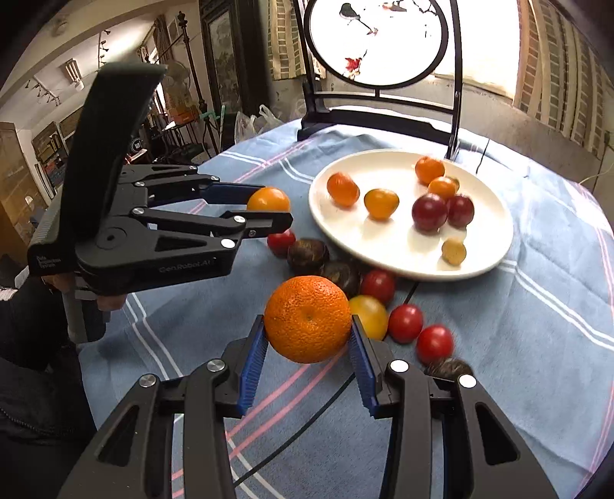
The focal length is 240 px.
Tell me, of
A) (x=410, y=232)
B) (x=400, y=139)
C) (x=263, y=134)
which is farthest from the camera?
(x=263, y=134)

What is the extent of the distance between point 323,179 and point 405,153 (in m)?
0.15

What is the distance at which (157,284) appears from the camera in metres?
0.10

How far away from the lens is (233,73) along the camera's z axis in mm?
1200

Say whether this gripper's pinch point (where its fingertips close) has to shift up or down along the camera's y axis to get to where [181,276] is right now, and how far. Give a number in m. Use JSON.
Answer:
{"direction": "up", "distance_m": 0.029}

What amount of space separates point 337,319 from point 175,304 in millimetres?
193

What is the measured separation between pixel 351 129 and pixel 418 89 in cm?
70.5

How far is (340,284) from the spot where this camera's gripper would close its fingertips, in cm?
7.5

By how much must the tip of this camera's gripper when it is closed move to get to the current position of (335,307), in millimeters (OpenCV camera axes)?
(11, -15, -21)

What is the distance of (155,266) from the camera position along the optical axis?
0.09 meters

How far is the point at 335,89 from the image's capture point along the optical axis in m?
1.10

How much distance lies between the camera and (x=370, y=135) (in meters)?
0.46

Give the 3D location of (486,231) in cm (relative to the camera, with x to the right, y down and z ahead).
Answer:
(21.2, -3.6, 22.3)

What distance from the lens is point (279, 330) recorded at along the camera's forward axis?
0.342 feet

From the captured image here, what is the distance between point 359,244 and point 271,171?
0.21 m

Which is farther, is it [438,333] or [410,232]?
[410,232]

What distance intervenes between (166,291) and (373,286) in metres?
0.22

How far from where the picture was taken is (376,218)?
26.5 cm

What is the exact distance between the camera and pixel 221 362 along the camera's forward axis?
7.8cm

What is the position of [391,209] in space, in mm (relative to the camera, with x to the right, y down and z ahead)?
(90, -57, 242)

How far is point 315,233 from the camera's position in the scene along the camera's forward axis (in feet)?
0.88

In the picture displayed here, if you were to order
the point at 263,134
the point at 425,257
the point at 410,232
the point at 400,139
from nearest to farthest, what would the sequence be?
the point at 425,257, the point at 410,232, the point at 400,139, the point at 263,134

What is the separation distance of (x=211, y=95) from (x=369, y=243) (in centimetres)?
206.5

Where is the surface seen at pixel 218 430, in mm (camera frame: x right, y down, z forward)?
(-26, 48, 51)

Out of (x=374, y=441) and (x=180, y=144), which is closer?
(x=374, y=441)

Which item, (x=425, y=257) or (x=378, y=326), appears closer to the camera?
(x=378, y=326)

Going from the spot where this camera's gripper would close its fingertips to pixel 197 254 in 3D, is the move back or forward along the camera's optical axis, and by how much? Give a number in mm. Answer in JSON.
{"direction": "back", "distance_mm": 29}
